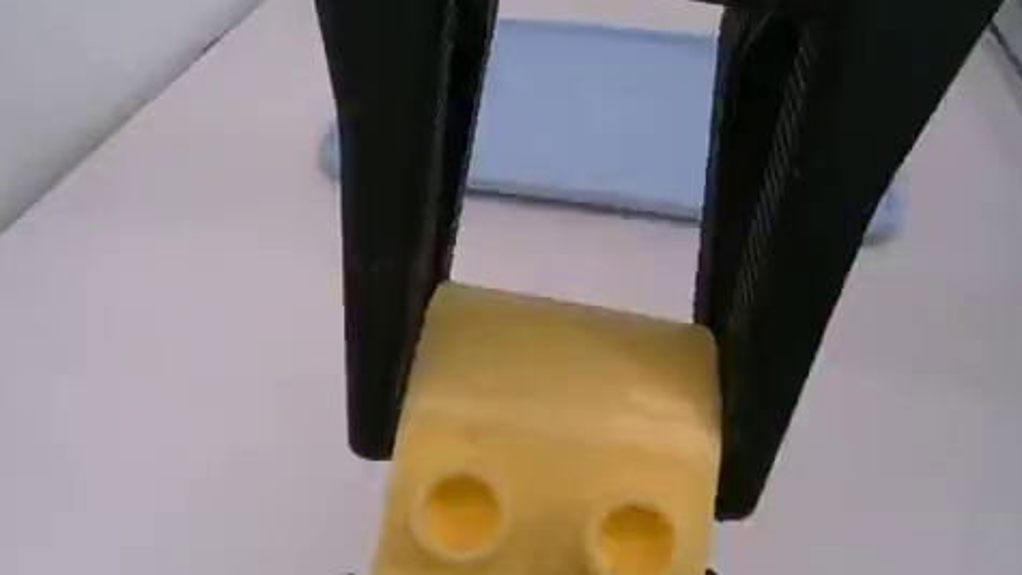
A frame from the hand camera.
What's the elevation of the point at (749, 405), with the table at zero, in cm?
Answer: 23.8 cm
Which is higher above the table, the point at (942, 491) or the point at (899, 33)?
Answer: The point at (899, 33)
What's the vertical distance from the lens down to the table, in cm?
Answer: 29.8 cm
